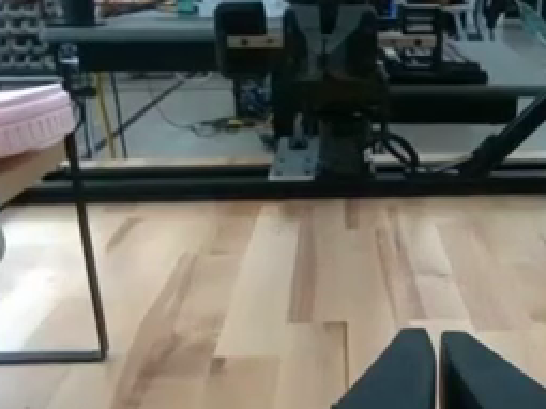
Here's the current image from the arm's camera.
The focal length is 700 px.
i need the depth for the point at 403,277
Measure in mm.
579 mm

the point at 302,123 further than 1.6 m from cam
no

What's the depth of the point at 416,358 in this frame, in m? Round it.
0.09 m

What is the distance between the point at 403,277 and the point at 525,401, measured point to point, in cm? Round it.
51 cm

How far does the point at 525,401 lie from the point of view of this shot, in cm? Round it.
7 cm

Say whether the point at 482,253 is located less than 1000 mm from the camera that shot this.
yes

